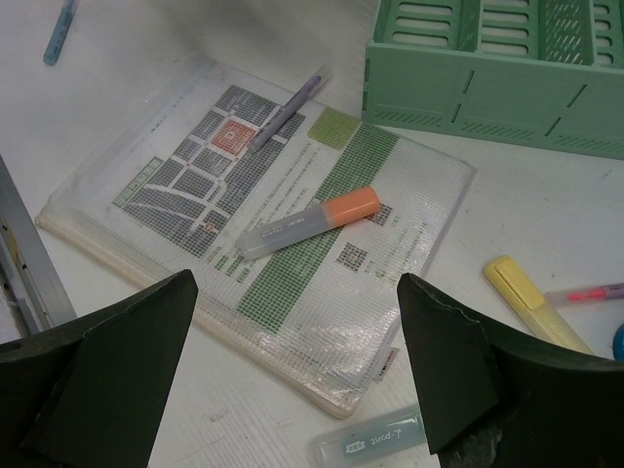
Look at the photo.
Prompt: If the yellow highlighter at (x=531, y=302) were moved slightly leftward in the frame, would it get farther from the teal pen at (x=385, y=444) in the image?
Response: No.

Prompt: Trimming the picture strip by strip from its top, does the teal pen at (x=385, y=444) survive longer than the yellow highlighter at (x=531, y=302)?
Response: Yes.

Prompt: Which image half, left or right, should the arm drop a lid in so it is on the other side from the yellow highlighter at (x=531, y=302)?
Response: Left.

Prompt: Which horizontal direction in the image must a gripper holding the purple pen at (x=288, y=107) go to deliver it to the teal pen at (x=385, y=444), left or right?
Response: Right.

